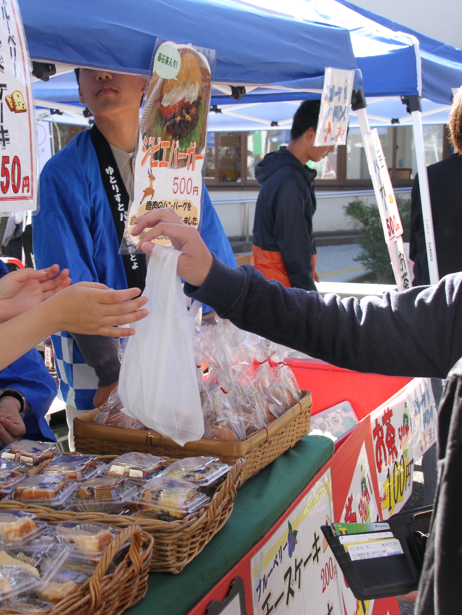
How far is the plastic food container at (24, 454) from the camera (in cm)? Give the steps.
Edges: (2, 449), (54, 456)
Actual size: about 12.9 cm
Size in pixels = sqrt((54 - 2)^2 + (456 - 449)^2) = 52 px
Focal length: about 640 px
Depth = focal length * actual size / size in pixels = 640 * 12.9 / 52 = 158.8 cm
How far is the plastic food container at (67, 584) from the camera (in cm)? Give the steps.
Edges: (36, 594), (92, 572)
Actual size: about 9.7 cm
Size in pixels = sqrt((92 - 36)^2 + (594 - 572)^2) = 60 px
Depth = focal length * actual size / size in pixels = 640 * 9.7 / 60 = 103.5 cm
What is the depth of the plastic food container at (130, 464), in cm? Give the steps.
Edges: (111, 462), (161, 469)
Actual size: about 12.0 cm
Size in pixels = sqrt((161 - 111)^2 + (469 - 462)^2) = 50 px
Depth = focal length * actual size / size in pixels = 640 * 12.0 / 50 = 153.6 cm
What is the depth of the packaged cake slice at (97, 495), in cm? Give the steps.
Edges: (65, 508), (138, 486)
Actual size: about 16.5 cm
Size in pixels = sqrt((138 - 65)^2 + (508 - 486)^2) = 76 px
Depth = focal length * actual size / size in pixels = 640 * 16.5 / 76 = 138.9 cm
